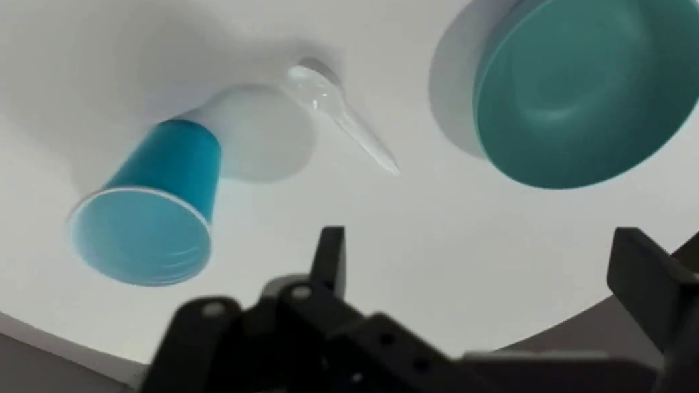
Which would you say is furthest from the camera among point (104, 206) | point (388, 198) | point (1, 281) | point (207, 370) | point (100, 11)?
point (1, 281)

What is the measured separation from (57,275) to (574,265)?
0.56 m

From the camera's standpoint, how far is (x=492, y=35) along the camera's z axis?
0.37 meters

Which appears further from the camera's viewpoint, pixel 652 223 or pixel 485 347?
pixel 485 347

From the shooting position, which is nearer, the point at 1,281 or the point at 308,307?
the point at 308,307

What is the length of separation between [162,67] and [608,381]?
0.38 m

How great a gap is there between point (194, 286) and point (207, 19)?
0.975ft

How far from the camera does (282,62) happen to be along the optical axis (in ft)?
1.28

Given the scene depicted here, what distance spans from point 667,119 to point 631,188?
12.2cm

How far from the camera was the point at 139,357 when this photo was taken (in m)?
0.63

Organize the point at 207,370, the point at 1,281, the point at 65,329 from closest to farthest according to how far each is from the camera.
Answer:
the point at 207,370, the point at 1,281, the point at 65,329

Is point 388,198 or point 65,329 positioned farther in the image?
point 65,329

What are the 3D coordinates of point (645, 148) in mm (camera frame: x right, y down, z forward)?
(239, -39, 382)

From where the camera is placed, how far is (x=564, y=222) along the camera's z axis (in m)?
0.50

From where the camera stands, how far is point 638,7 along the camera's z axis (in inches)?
13.91

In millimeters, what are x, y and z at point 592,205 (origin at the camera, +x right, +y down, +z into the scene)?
(250, 9, 487)

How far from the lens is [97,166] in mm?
447

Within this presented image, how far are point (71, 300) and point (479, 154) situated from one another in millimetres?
462

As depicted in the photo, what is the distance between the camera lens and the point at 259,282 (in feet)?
1.79

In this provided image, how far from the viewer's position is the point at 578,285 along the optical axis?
56.3 cm

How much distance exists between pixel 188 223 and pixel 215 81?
0.13 m

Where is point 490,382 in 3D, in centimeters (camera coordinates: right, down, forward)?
(2.4, 3.2, 8.3)

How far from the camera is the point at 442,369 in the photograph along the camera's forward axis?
83 mm
